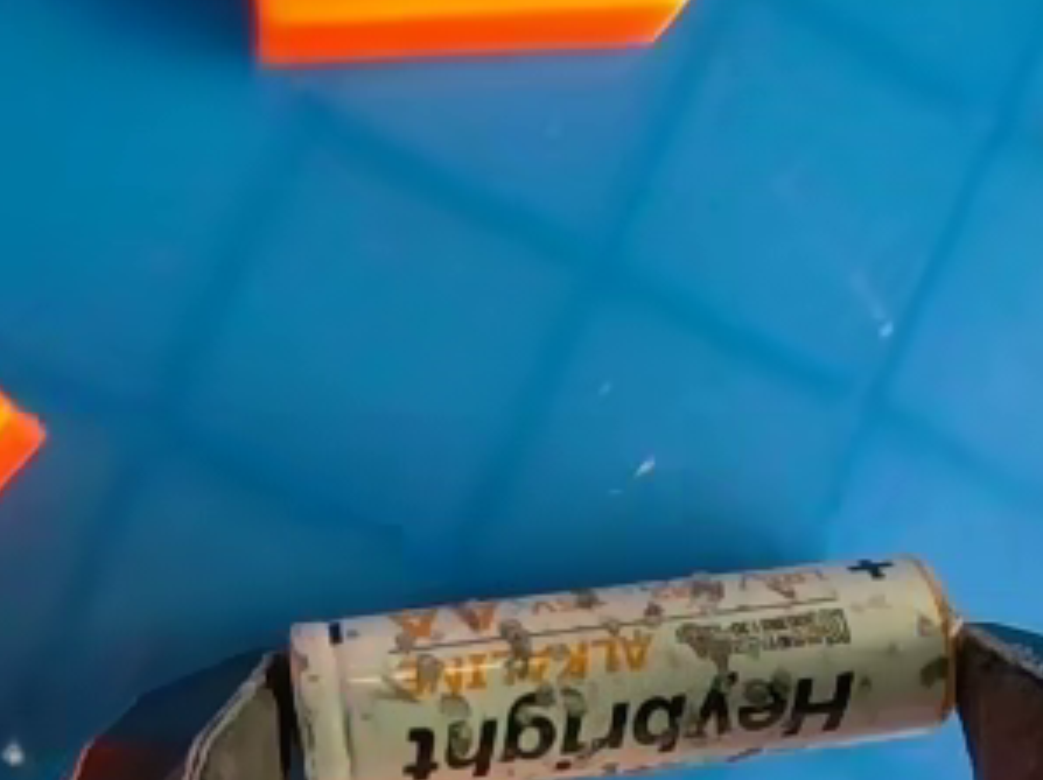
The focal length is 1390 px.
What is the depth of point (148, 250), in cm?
10.4
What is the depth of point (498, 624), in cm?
10.3
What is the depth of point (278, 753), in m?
0.10
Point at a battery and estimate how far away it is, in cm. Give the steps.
Position in the image: (614, 676)
Endpoints: (303, 720), (949, 642)
Apparent size = √((949 - 303)² + (720 - 642)²) = 651 px
Actual size ≈ 5.0 cm
Distance from the camera = focal length × actual size / apparent size = 1390 × 5.0 / 651 = 10.7 cm
